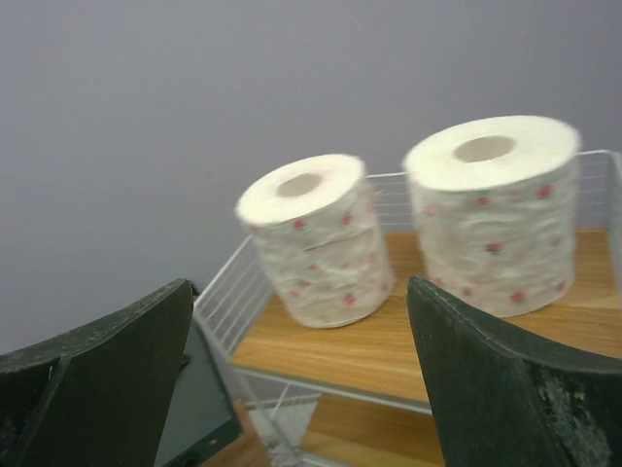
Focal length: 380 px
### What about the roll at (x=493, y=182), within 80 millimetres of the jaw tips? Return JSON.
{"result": false}

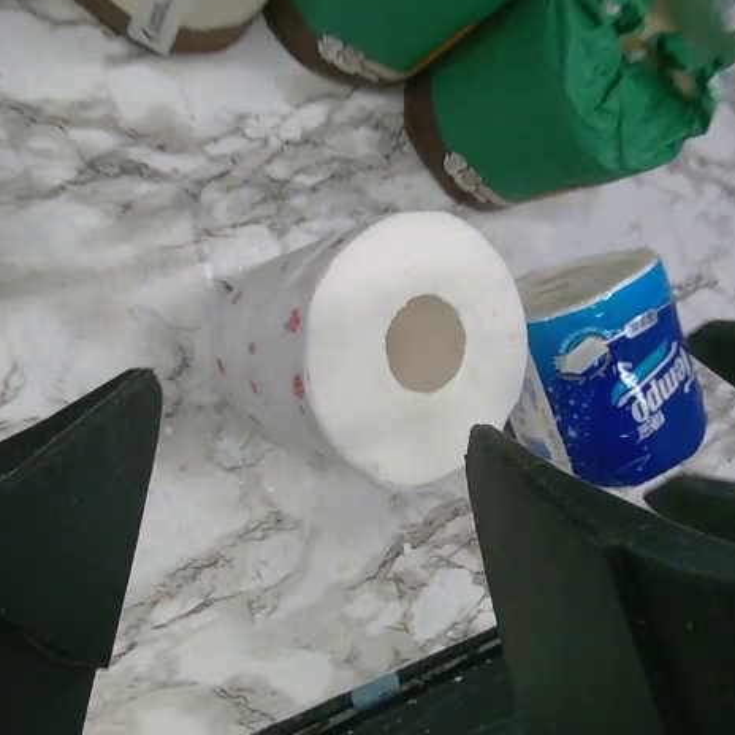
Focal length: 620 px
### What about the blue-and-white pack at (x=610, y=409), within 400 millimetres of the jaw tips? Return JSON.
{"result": true}

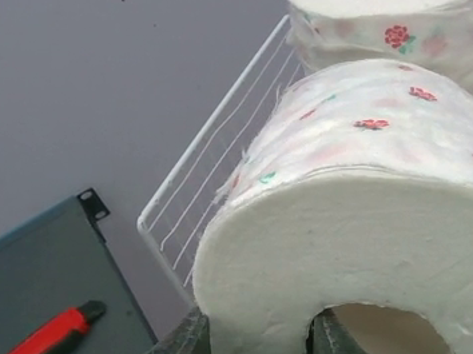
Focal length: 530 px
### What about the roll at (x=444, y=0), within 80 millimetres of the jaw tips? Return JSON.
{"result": false}

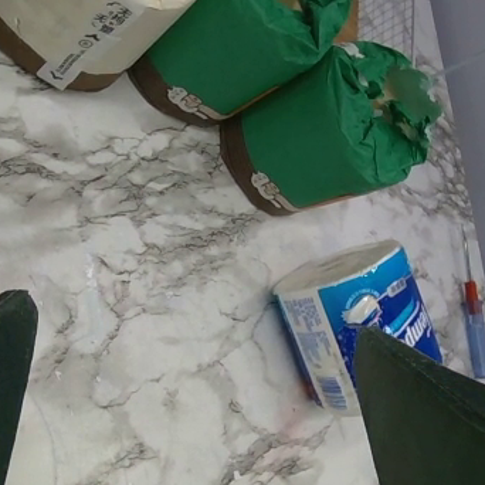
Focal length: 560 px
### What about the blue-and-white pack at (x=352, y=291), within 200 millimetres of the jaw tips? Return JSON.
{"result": false}

